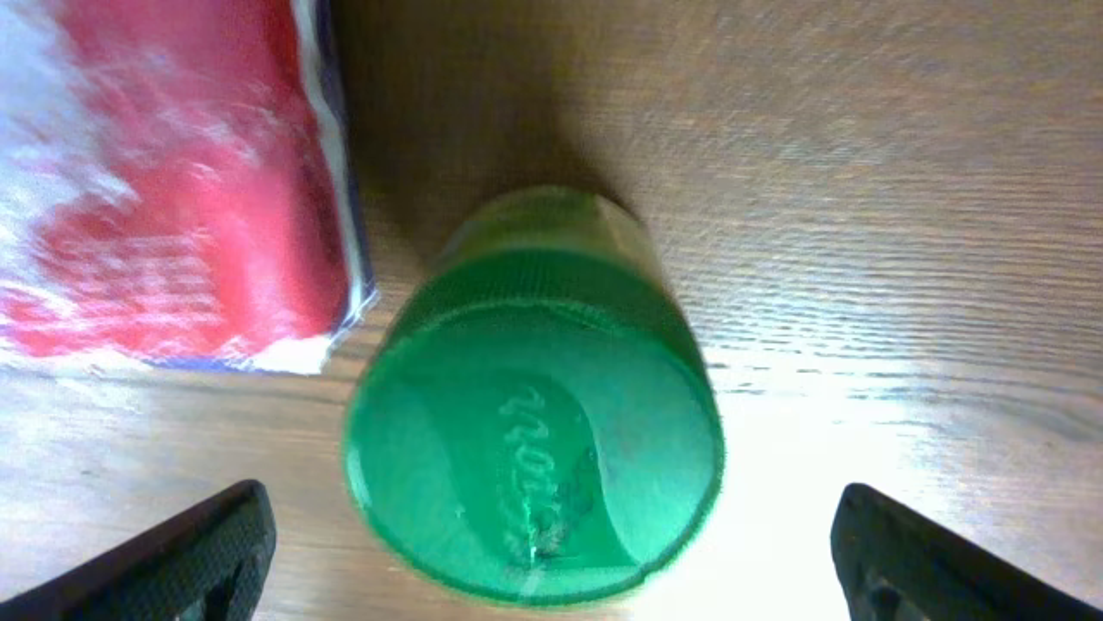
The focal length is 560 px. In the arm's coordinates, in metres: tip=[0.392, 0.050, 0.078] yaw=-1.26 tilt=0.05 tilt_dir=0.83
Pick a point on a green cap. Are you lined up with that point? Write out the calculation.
Green cap: at (535, 442)
Where the gripper would land: (545, 514)
Error right in the image ≈ -0.001 m
Error up in the image ≈ 0.019 m
Image right, in the arm's axes = (cos(yaw), sin(yaw)) = (cos(-1.26), sin(-1.26)) = (0.306, -0.952)
Image up, in the arm's axes = (-sin(yaw), cos(yaw)) = (0.952, 0.306)
Move = error right × image right + error up × image up = -0.001 × (0.306, -0.952) + 0.019 × (0.952, 0.306) = (0.018, 0.007) m
Goal = tip + move = (0.392, 0.050) + (0.018, 0.007) = (0.410, 0.057) m
Distance to move = √(0.018² + 0.007²) = 0.019 m
Lined up (within 0.02 m)? 0.019 < 0.02, so yes
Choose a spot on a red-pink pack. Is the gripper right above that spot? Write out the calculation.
Red-pink pack: at (185, 250)
Where the gripper would land: (545, 514)
Error right in the image ≈ -0.071 m
Error up in the image ≈ 0.037 m
Image right, in the arm's axes = (cos(yaw), sin(yaw)) = (cos(-1.26), sin(-1.26)) = (0.306, -0.952)
Image up, in the arm's axes = (-sin(yaw), cos(yaw)) = (0.952, 0.306)
Move = error right × image right + error up × image up = -0.071 × (0.306, -0.952) + 0.037 × (0.952, 0.306) = (0.013, 0.079) m
Goal = tip + move = (0.392, 0.050) + (0.013, 0.079) = (0.405, 0.129) m
Distance to move = √(0.013² + 0.079²) = 0.080 m
Lined up (within 0.02 m)? 0.080 ≥ 0.02, so no
